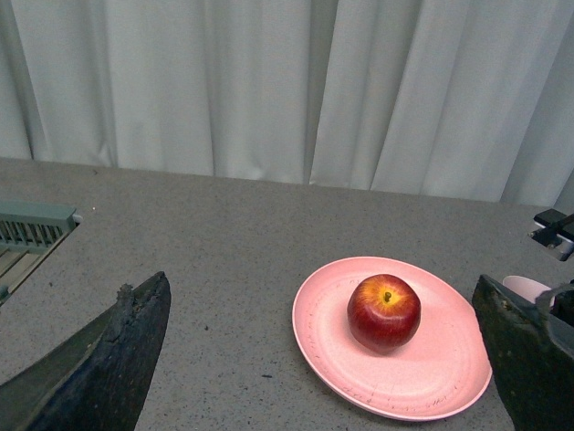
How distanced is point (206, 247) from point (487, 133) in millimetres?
540

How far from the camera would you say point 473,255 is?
1.924 feet

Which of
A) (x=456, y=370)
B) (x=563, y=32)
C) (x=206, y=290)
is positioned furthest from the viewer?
(x=563, y=32)

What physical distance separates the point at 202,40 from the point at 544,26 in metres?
0.55

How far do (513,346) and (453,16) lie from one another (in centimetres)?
62.3

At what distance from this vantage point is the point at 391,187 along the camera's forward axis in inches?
28.95

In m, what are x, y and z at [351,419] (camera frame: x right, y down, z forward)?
(0.063, 0.197, 0.349)

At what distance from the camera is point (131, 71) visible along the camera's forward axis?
64.7cm

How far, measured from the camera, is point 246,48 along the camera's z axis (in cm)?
61.6

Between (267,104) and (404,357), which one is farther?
(267,104)

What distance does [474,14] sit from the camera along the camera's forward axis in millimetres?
573

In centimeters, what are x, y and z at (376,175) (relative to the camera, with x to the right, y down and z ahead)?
(17.7, -7.8, 72.2)

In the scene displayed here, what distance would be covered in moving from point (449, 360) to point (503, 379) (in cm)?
36.9

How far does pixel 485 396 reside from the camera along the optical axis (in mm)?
377

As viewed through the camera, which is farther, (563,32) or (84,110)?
(84,110)

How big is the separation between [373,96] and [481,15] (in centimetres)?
19.8

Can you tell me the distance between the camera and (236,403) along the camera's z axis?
1.161 feet

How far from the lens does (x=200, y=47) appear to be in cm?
62.0

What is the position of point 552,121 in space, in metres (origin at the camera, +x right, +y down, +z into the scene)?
(0.487, -0.172, 0.666)

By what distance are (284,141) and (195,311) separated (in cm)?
37.5

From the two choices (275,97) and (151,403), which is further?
(275,97)

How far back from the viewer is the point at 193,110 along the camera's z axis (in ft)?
2.23

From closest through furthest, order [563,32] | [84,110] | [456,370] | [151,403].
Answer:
[151,403]
[456,370]
[563,32]
[84,110]
